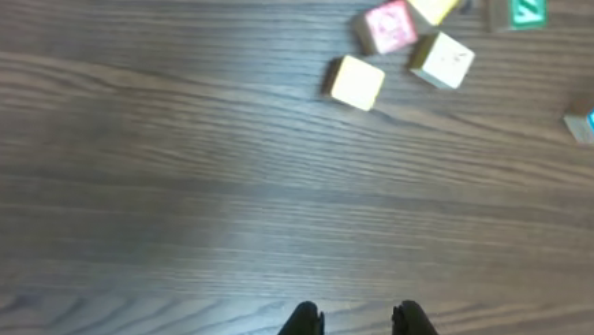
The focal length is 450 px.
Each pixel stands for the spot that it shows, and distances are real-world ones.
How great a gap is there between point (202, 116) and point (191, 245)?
9.4cm

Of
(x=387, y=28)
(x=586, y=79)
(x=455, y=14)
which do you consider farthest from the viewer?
(x=586, y=79)

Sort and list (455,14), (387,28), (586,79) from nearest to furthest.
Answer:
(387,28) < (455,14) < (586,79)

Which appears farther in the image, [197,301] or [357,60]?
[197,301]

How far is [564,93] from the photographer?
359 mm

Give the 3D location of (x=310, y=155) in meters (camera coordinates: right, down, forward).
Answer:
(0.011, -0.009, 0.336)

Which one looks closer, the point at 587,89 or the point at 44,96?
the point at 44,96

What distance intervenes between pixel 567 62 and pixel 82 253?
0.408 m

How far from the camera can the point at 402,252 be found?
0.362 m

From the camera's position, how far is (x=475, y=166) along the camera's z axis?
35.8 cm

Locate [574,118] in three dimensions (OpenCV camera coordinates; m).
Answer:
(0.234, -0.042, 0.349)

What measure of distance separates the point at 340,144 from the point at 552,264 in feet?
0.777

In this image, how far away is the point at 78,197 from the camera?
12.52 inches

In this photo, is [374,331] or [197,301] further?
[374,331]

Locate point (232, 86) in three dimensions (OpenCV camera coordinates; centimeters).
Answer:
(-4.4, -5.7, 31.9)

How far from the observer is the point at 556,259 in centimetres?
38.8

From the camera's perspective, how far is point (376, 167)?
34.5 centimetres

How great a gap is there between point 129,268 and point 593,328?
432 mm

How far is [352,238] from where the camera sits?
35.4 cm

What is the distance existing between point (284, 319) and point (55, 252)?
0.558 feet

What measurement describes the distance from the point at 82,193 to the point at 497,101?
32.0 centimetres

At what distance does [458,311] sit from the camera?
381 millimetres

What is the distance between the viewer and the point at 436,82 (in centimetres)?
32.6
